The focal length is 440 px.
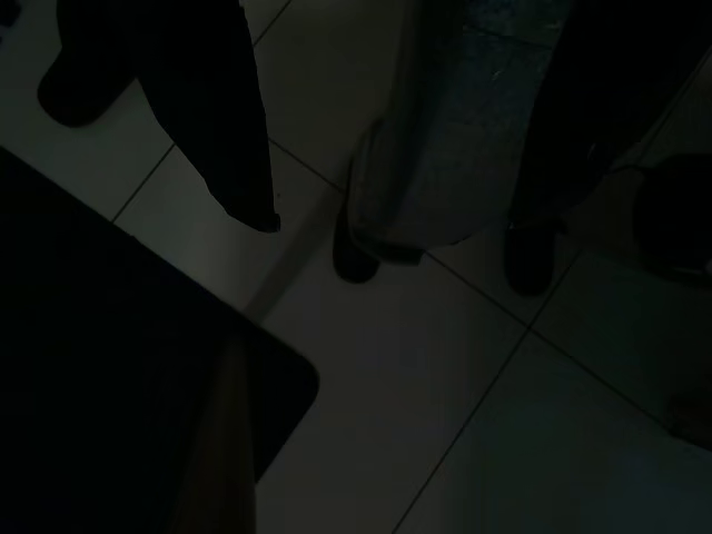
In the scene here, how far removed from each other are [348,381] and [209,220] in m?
0.302

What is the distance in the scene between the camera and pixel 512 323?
642mm

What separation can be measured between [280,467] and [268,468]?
0.68 inches

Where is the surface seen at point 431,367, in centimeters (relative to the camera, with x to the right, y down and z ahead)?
(10.6, 13.2, 63.4)

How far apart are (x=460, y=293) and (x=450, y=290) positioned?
15 millimetres

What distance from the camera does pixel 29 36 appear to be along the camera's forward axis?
617 mm

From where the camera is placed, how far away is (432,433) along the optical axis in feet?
2.077

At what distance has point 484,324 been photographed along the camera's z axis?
2.098 ft

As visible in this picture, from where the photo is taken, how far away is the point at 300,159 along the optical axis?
2.085 feet

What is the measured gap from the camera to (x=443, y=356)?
2.084ft

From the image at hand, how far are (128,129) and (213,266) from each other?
23.3cm

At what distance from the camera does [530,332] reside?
2.111 feet

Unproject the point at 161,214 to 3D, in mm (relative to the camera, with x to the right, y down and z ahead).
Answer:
(-277, -88, 619)

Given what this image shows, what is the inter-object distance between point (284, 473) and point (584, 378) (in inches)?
18.02

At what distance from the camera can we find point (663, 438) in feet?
2.134

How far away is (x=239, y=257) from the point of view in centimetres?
62.3

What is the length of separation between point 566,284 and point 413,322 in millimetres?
237

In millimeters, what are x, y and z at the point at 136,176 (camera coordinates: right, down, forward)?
(-315, -142, 621)
